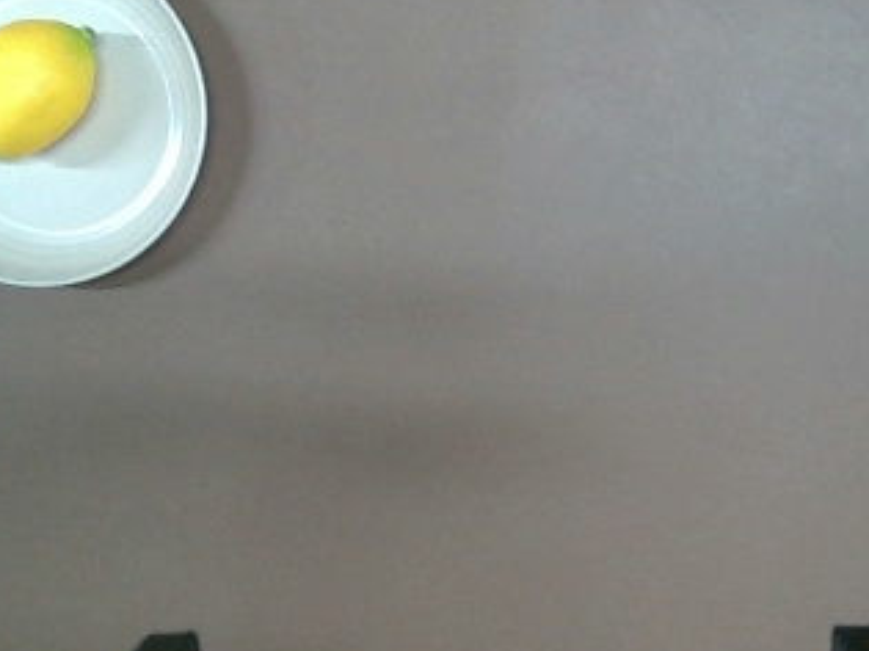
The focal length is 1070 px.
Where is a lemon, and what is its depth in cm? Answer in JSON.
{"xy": [17, 86], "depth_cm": 57.1}
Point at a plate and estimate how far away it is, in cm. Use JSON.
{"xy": [62, 216], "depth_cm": 61.4}
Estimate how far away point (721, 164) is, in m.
0.611
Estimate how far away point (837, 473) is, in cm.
62.5
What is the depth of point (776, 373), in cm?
62.1
